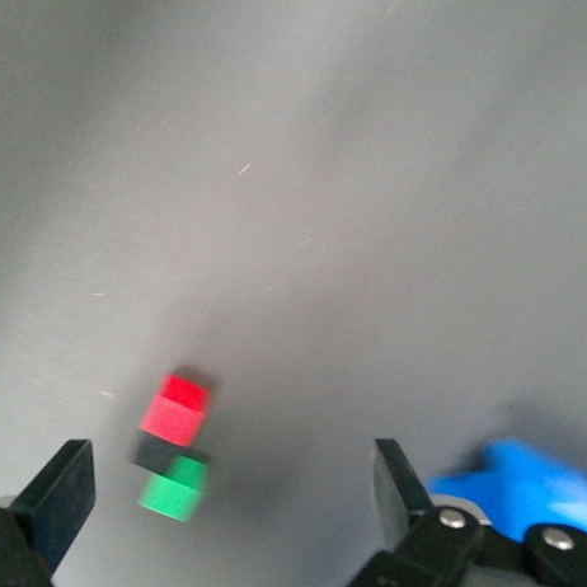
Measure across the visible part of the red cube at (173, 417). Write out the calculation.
Actual span ≈ 4.7 cm
Endpoints: (164, 437), (191, 383)
Apparent span = √((191 − 164)² + (437 − 383)²) = 60 px
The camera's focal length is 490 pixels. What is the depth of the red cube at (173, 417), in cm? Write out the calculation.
Distance = focal length × actual span / apparent span = 490 × 4.7 / 60 = 38.4 cm
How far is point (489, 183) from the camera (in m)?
0.356
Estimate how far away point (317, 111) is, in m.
0.338
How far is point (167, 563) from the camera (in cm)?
45.9
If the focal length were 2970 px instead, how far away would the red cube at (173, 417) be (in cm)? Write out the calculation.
Distance = focal length × actual span / apparent span = 2970 × 4.7 / 60 = 232.7 cm
